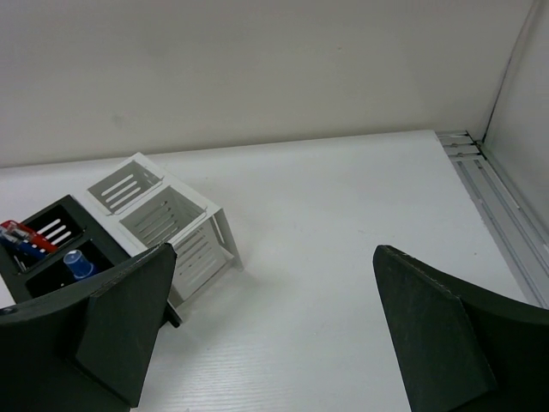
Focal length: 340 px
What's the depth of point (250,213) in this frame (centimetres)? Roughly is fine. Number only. 55
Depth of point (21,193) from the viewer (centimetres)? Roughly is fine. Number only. 67
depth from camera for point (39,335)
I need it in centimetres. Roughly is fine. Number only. 7
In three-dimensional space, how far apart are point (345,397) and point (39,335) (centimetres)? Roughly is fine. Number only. 36
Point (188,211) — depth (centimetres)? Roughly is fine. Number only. 43
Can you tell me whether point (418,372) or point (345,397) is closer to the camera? point (418,372)
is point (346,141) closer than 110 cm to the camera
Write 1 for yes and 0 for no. 1
